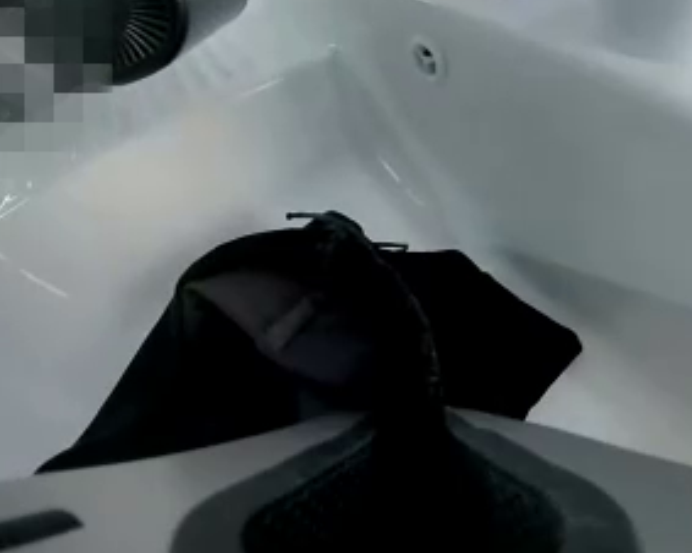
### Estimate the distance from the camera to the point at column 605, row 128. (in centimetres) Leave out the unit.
10.4

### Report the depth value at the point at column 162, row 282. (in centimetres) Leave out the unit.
27.1

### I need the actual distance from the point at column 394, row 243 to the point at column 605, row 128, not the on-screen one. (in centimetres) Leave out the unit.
16.4

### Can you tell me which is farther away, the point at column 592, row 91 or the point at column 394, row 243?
point at column 394, row 243

